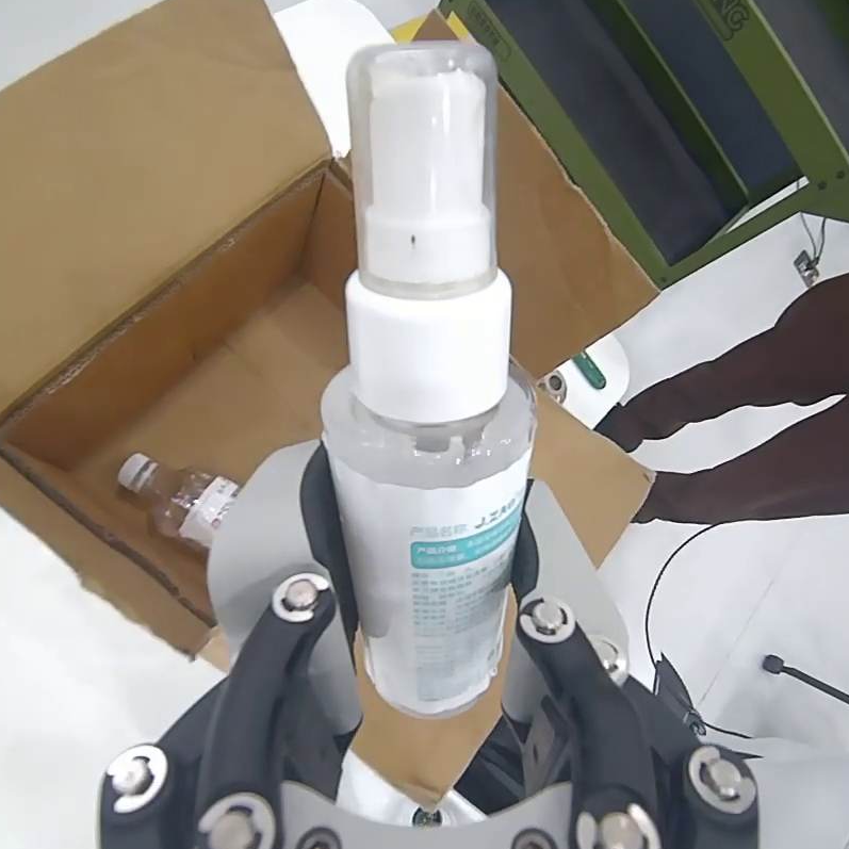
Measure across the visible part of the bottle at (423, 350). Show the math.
Real size ~ 14.0 cm
Endpoints: (400, 46), (451, 713)
Apparent size = sqrt((451 - 400)**2 + (713 - 46)**2) = 669 px
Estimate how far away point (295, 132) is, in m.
0.345
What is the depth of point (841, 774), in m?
0.396
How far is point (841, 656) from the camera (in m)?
1.734
